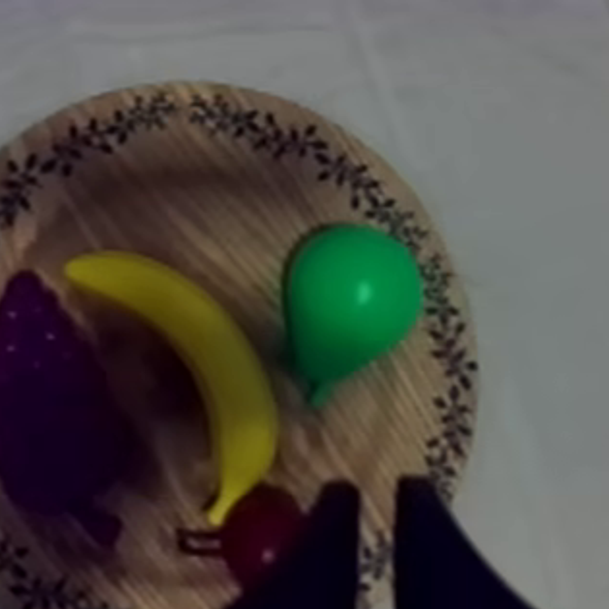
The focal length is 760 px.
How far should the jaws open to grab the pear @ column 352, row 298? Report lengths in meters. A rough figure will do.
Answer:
0.08 meters
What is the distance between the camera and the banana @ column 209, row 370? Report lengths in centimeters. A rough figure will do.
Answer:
34 centimeters
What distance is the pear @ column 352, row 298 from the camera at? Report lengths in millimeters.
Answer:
342 millimeters
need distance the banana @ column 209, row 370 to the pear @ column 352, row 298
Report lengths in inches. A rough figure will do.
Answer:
3 inches
